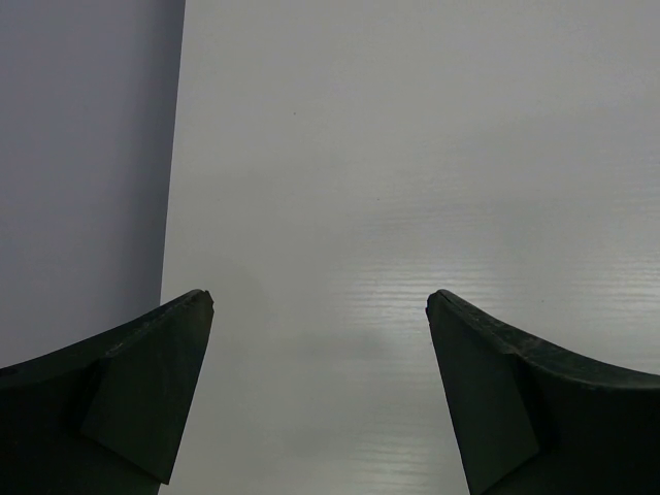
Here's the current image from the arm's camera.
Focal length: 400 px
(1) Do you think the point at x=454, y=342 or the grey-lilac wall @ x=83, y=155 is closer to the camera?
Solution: The point at x=454, y=342.
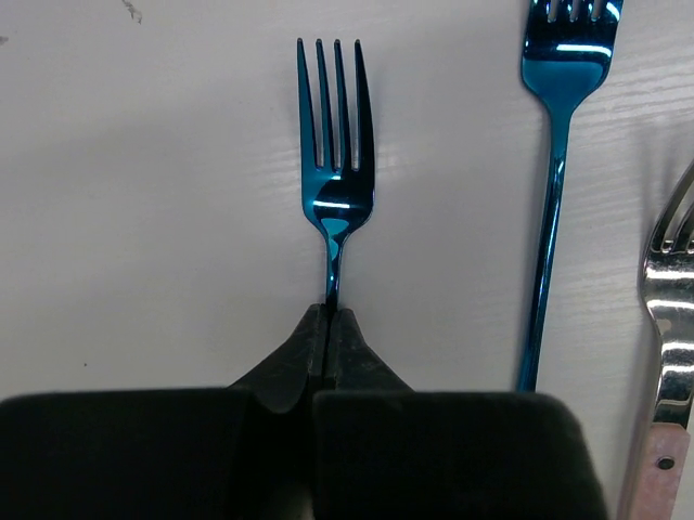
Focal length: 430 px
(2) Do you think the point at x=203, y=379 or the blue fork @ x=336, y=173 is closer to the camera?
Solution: The blue fork @ x=336, y=173.
